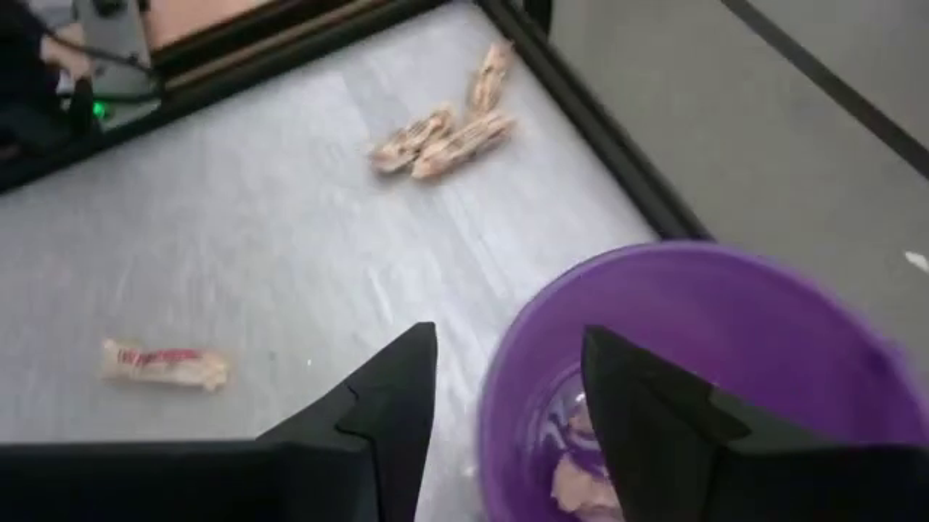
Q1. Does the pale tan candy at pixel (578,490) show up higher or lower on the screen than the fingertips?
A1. In the picture, the pale tan candy at pixel (578,490) appears lower than the fingertips.

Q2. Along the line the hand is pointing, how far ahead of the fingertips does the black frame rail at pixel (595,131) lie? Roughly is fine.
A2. About 0.25m along the axis.

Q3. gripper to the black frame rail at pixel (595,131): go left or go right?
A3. I'm going with right.

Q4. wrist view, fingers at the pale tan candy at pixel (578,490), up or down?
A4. Down in the wrist-cam view.

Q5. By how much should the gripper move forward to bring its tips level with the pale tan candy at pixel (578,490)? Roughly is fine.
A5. 0.10m forward.

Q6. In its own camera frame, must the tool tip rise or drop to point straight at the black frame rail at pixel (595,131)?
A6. Nudge it up.

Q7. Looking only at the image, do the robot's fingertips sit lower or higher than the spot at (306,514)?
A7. The robot's fingertips are higher in the image.

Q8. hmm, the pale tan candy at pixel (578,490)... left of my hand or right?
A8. Right, I think.

